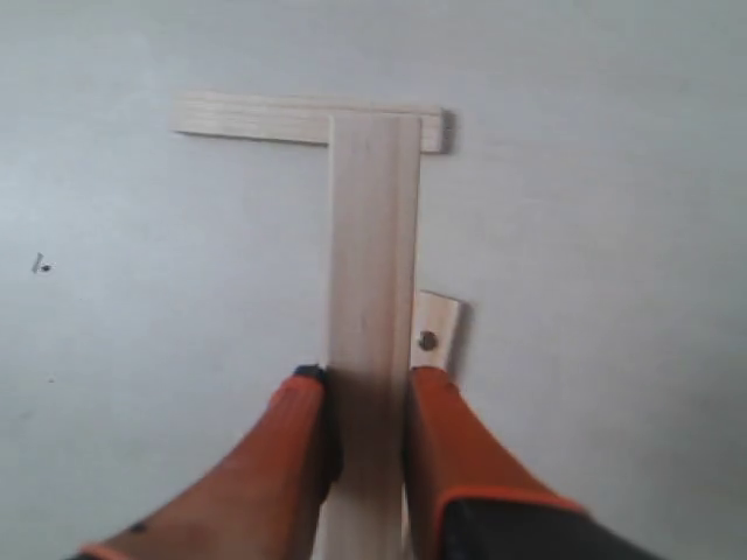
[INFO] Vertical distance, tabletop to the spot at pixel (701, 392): 0.00 m
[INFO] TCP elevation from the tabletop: 0.10 m
